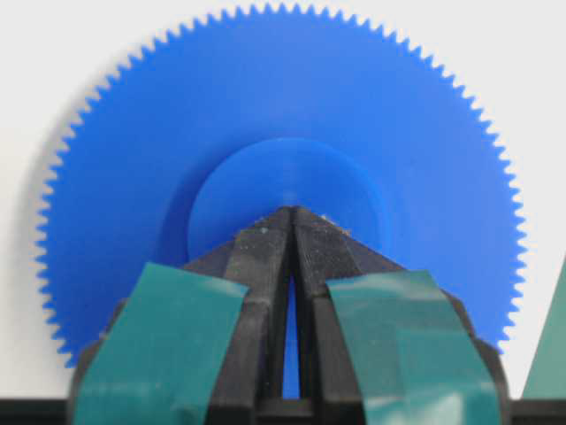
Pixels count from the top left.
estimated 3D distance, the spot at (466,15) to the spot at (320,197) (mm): 60
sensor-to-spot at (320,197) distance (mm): 158
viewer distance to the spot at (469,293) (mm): 159
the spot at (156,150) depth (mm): 155
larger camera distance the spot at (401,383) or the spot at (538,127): spot at (538,127)
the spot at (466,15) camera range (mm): 144
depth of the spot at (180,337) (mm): 73
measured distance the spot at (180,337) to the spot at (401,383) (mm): 28
